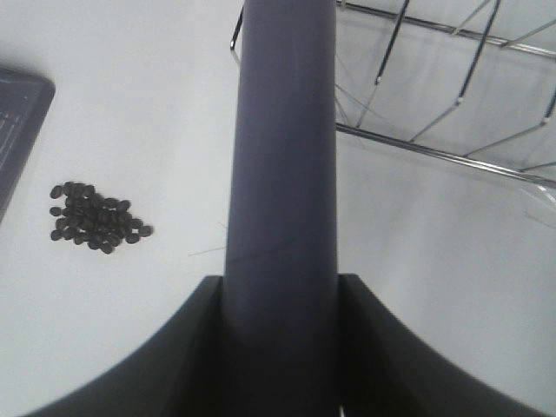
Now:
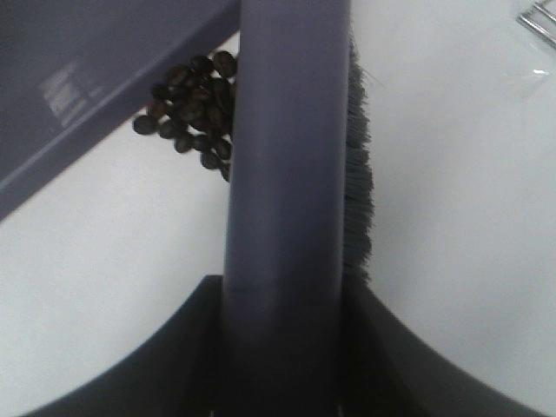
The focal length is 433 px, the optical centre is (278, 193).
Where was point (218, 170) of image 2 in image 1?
[99, 249]
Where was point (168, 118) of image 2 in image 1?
[67, 227]
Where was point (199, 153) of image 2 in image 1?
[87, 242]
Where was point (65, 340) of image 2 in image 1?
[49, 357]
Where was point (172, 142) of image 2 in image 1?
[72, 240]
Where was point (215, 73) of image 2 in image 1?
[83, 197]
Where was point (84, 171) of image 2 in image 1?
[34, 267]
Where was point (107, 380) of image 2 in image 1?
on the gripper
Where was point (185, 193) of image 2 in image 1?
[85, 266]
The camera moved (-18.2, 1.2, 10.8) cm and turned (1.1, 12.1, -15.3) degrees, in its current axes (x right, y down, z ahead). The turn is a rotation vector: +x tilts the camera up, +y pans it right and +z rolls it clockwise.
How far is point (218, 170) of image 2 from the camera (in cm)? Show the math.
In image 1: (99, 249)
Lens distortion: small
Without the rotation = (99, 249) rotated by (-1.1, -12.1, 15.3) degrees = (-31, 196)
Parallax in x = -31 - 218 = -249 px
Pixels from centre = -31 - 278 = -309 px
Depth = (focal length * move right - pixels from centre * move ahead) / parallax = (433 * (-18.2) - (-309) * 10.8) / (-249) = (-7880.6 - (-3337.2)) / (-249) = -4543.4 / (-249) = 18.2 cm
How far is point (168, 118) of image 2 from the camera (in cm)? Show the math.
In image 1: (67, 227)
Lens distortion: small
Without the rotation = (67, 227) rotated by (-1.1, -12.1, 15.3) degrees = (-63, 162)
Parallax in x = -63 - 168 = -231 px
Pixels from centre = -63 - 278 = -341 px
Depth = (focal length * move right - pixels from centre * move ahead) / parallax = (433 * (-18.2) - (-341) * 10.8) / (-231) = (-7880.6 - (-3682.8)) / (-231) = -4197.8 / (-231) = 18.2 cm
